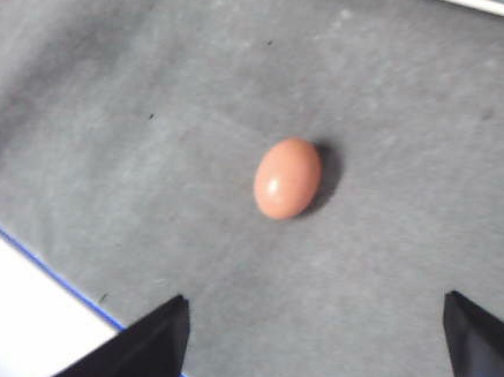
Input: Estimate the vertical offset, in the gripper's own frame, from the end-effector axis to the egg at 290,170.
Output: Go 4.3 cm down.
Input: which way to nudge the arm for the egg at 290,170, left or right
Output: Left, as far as I can tell.
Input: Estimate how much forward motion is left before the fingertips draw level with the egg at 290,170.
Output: Estimated 22.2 cm.
